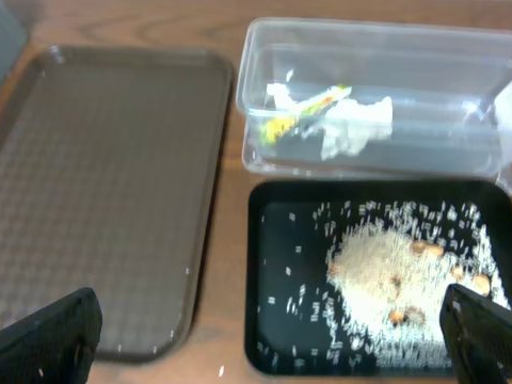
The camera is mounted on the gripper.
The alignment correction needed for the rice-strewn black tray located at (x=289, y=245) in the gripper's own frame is 26 millimeters right and 138 millimeters down.
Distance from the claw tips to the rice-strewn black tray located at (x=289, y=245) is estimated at 281 millimeters.
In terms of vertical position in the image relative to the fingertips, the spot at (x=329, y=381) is further down.
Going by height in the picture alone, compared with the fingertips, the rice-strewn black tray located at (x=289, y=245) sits higher.
